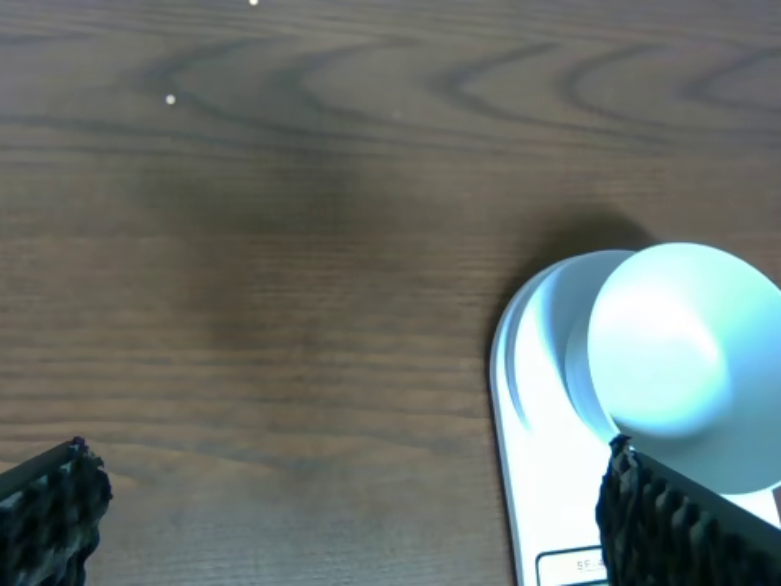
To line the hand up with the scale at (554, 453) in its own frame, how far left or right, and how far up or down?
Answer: 10.5 centimetres right; 12.8 centimetres down
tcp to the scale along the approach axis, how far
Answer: 14.4 centimetres
